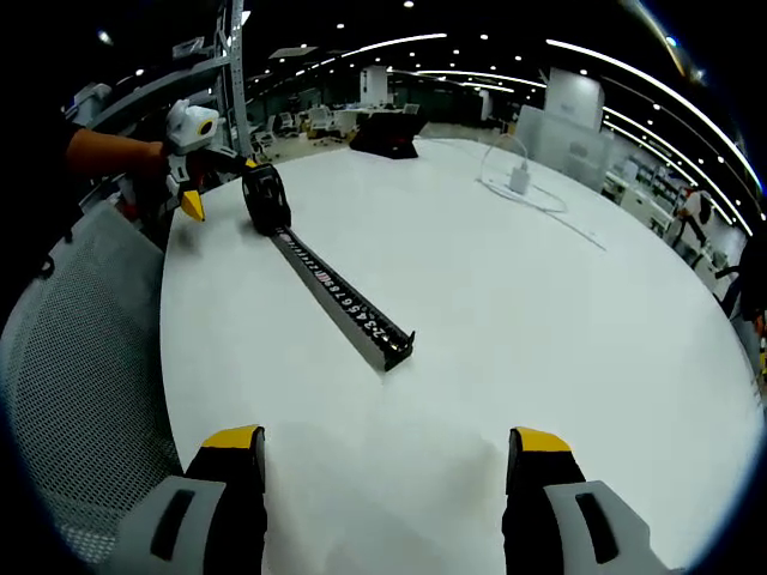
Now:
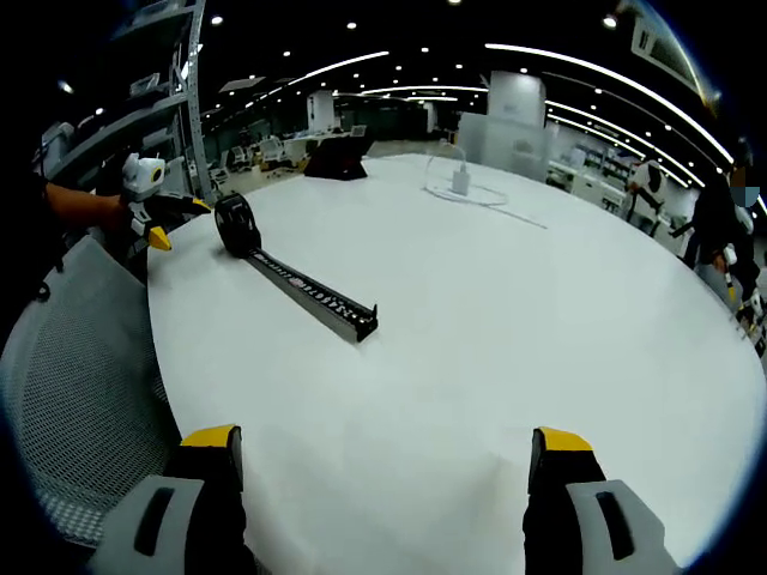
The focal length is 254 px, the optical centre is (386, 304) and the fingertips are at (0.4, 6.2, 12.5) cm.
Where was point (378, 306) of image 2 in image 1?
[415, 332]
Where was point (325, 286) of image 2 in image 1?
[355, 291]
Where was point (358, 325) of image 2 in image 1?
[389, 351]
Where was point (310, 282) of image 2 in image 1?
[339, 280]
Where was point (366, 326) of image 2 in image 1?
[398, 354]
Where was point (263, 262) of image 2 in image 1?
[288, 245]
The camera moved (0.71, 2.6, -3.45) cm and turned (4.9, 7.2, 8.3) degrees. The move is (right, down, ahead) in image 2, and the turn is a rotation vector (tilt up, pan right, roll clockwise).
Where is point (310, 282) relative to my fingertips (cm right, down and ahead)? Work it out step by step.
Same point in image 1: (339, 280)
Lens distortion: small
Corrected for the turn = (339, 280) rotated by (-4.9, -7.2, -8.3) degrees = (304, 311)
Disparity in y = 311 - 282 = 29 px
Pixels from centre = 311 - 304 = 7 px
Depth = (focal length * move down - pixels from centre * move ahead) / disparity = (254 * 2.6 - 7 * (-3.45)) / 29 = (660.4 - (-24.15)) / 29 = 684.55 / 29 = 23.6 cm
Right of the camera ≈ -7.3 cm
Down from the camera ≈ -2.2 cm
From the fingertips = (right, down, depth) - fingertips = (-7.3, -2.2, 23.6) - (0.4, 6.2, 12.5) = (-7.7, -8.4, 11.1) cm
Between the fingers? no
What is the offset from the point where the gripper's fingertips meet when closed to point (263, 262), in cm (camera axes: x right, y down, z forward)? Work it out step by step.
Same point in image 1: (288, 245)
Lens distortion: small
Corrected for the turn = (288, 245) rotated by (-4.9, -7.2, -8.3) degrees = (245, 282)
Disparity in y = 282 - 262 = 20 px
Pixels from centre = 282 - 304 = -22 px
Depth = (focal length * move down - pixels from centre * move ahead) / disparity = (254 * 2.6 - (-22) * (-3.45)) / 20 = (660.4 - 75.9) / 20 = 584.5 / 20 = 29.2 cm
Right of the camera ≈ -15.6 cm
Down from the camera ≈ -5.3 cm
From the fingertips = (right, down, depth) - fingertips = (-15.6, -5.3, 29.2) - (0.4, 6.2, 12.5) = (-16.0, -11.5, 16.7) cm
Between the fingers? no
